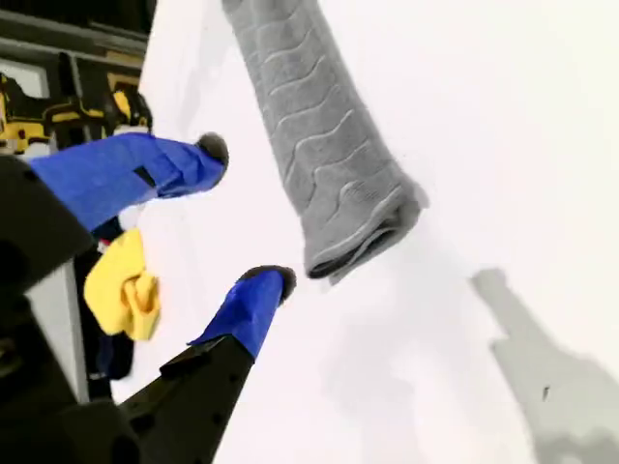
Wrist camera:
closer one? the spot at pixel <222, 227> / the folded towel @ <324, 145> The folded towel @ <324, 145>.
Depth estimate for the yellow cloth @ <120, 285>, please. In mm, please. ~836 mm.
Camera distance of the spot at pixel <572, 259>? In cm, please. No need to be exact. ~19 cm.
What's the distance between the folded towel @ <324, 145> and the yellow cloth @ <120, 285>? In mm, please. ~666 mm.
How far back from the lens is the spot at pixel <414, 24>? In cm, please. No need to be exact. ~25 cm.
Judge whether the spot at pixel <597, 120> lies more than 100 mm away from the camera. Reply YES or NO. YES.
